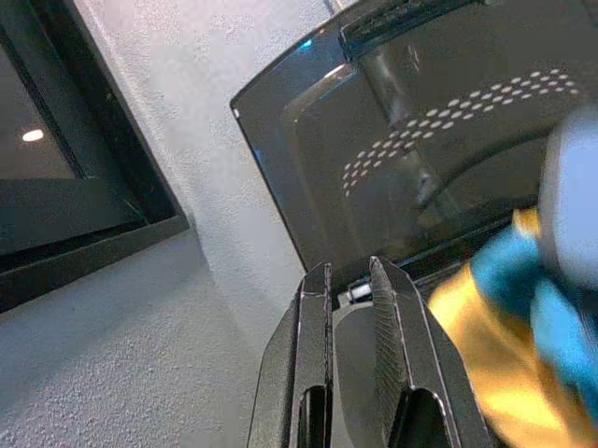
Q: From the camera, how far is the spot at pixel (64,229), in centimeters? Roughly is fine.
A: 39 centimeters
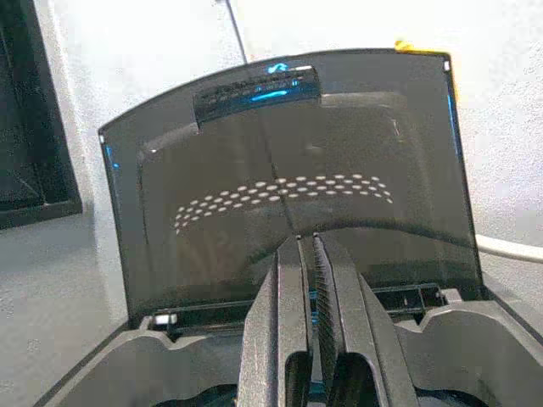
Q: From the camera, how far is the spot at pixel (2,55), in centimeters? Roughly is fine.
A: 56 centimeters
